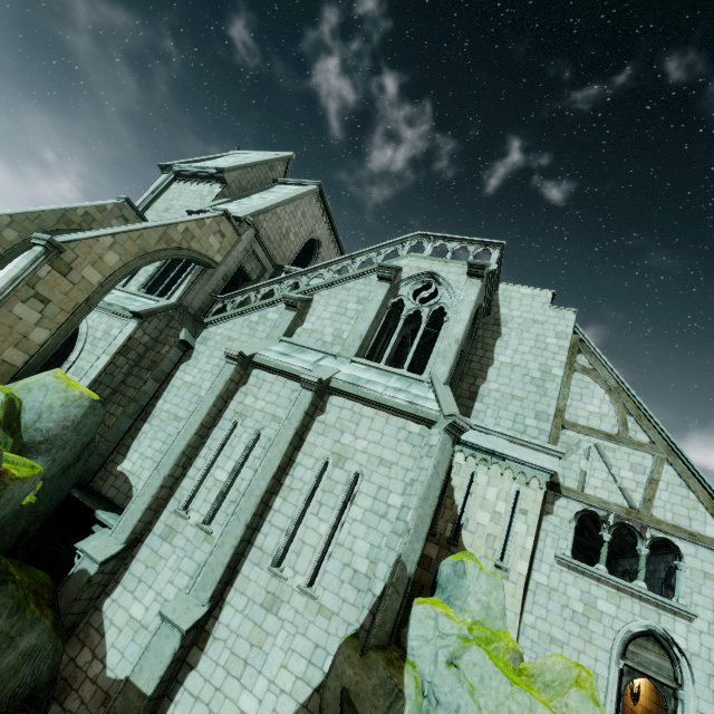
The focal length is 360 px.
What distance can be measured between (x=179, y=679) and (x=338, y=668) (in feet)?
12.5

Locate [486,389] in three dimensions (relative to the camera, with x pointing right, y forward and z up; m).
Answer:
(5.01, 13.77, -1.27)

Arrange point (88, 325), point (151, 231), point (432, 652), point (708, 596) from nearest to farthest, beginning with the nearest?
point (432, 652)
point (708, 596)
point (151, 231)
point (88, 325)

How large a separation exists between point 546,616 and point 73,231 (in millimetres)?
24210

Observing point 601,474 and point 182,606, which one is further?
point 601,474

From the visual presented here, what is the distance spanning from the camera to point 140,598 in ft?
30.2

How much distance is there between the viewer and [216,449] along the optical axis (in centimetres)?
1108

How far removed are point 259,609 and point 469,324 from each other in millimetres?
10328

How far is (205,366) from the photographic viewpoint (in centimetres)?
1427

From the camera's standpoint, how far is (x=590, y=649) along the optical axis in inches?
390

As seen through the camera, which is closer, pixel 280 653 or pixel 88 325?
pixel 280 653

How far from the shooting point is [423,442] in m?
9.69

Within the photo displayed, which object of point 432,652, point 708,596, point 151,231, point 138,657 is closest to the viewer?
point 432,652

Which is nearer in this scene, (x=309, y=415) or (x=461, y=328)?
(x=309, y=415)

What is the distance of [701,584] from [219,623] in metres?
13.1

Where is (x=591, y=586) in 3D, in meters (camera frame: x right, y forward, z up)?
(6.97, 10.59, -6.80)

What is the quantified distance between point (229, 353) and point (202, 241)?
6389 mm

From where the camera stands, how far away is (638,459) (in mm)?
11969

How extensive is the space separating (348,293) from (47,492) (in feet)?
37.6

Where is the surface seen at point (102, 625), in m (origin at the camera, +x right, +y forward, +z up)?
(-6.41, 8.98, -6.75)

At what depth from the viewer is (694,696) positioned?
9.01m

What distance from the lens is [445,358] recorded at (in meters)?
11.5

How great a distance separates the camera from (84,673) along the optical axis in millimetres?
8445
